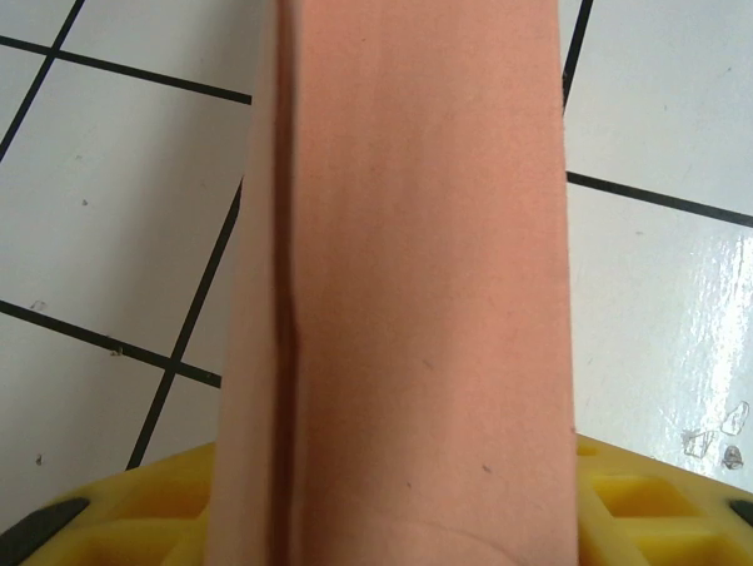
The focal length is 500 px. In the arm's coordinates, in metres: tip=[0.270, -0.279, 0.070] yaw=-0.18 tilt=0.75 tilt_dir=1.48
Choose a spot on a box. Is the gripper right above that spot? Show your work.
Box: pixel (413, 253)
Where the gripper would land: (405, 448)
Error right in the picture: about 0.005 m
Error up in the picture: about 0.025 m
Picture right, in the arm's axes = (cos(yaw), sin(yaw)) = (cos(-0.18), sin(-0.18)) = (0.984, -0.179)
Picture up, in the arm's axes = (-sin(yaw), cos(yaw)) = (0.179, 0.984)
Move = error right * picture right + error up * picture up = 0.005 * (0.984, -0.179) + 0.025 * (0.179, 0.984) = (0.009, 0.024) m
Target = tip + move = (0.270, -0.279) + (0.009, 0.024) = (0.279, -0.255) m
Distance to move = sqrt(0.009^2 + 0.024^2) = 0.026 m
Lined up (within 0.02 m)? 0.026 >= 0.02, so no
